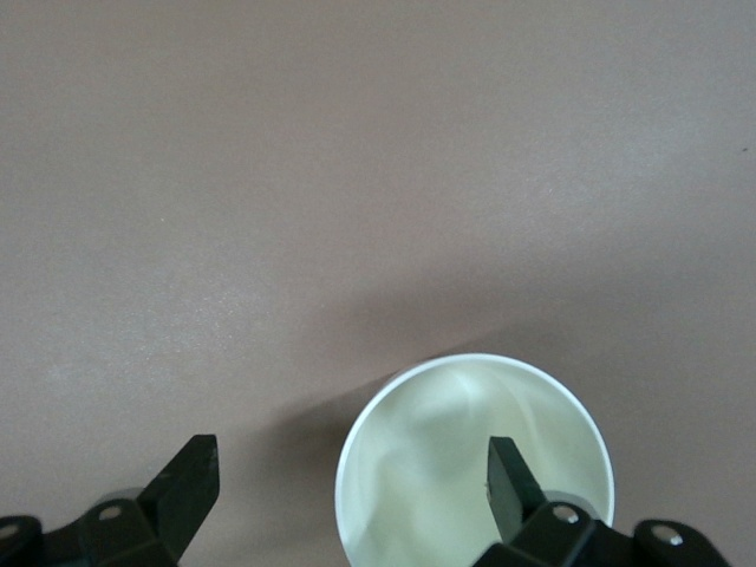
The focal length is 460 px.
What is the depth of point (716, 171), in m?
0.23
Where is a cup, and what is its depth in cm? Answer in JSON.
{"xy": [414, 508], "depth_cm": 18.5}
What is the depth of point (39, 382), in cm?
19.7
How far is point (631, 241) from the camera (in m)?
0.22
